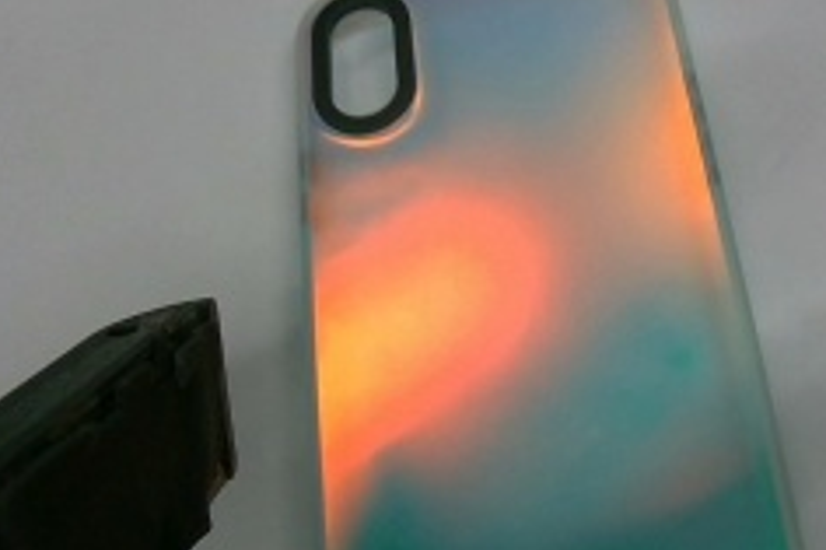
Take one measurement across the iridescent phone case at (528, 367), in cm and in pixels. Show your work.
True size: about 8.0 cm
Edges: (299, 417), (751, 320)
Size in the image = sqrt((751 - 299)^2 + (417 - 320)^2) = 462 px
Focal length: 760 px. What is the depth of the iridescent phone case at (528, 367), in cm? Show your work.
Depth = focal length * true size / size in the image = 760 * 8.0 / 462 = 13.2 cm
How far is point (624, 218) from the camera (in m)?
0.13
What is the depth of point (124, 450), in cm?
7.0
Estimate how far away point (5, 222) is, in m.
0.15
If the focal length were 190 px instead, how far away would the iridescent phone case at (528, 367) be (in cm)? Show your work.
Depth = focal length * true size / size in the image = 190 * 8.0 / 462 = 3.3 cm
